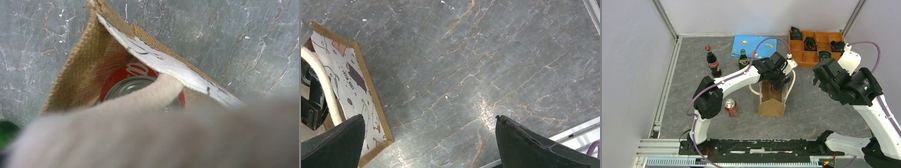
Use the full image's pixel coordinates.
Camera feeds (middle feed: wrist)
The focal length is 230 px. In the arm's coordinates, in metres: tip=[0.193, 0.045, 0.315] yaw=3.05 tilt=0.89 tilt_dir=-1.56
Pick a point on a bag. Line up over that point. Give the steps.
Bag: pixel (369, 115)
Spot straight below the gripper: (451, 105)
Error right in the image ≈ -0.138 m
Error up in the image ≈ -0.014 m
Image right, in the arm's axes = (cos(yaw), sin(yaw)) = (cos(3.05), sin(3.05)) = (-0.996, 0.091)
Image up, in the arm's axes = (-sin(yaw), cos(yaw)) = (-0.091, -0.996)
Move = error right × image right + error up × image up = -0.138 × (-0.996, 0.091) + (-0.014) × (-0.091, -0.996) = (0.139, 0.001) m
Target = tip + move = (0.193, 0.045) + (0.139, 0.001) = (0.332, 0.046) m
Distance to move = √(0.139² + 0.001²) = 0.139 m
Lined up to begin with (within 0.02 m)? 0.139 ≥ 0.02, so no
